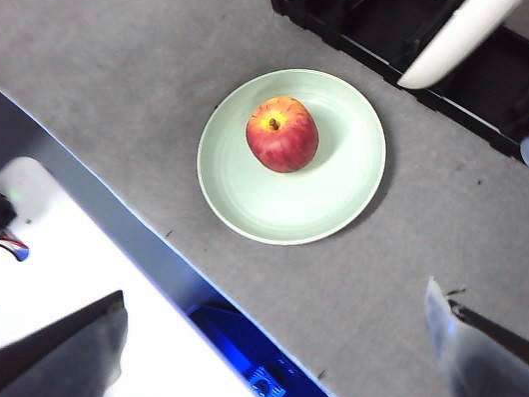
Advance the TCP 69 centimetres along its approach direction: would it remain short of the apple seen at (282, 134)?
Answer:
no
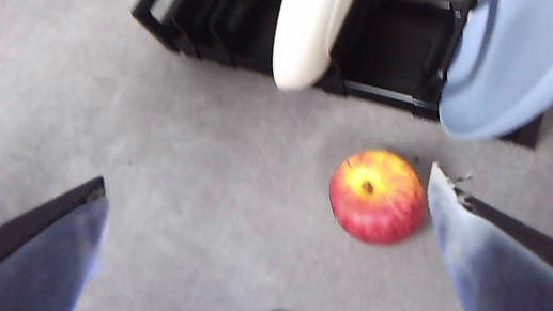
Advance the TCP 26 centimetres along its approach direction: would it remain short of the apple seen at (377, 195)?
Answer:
no
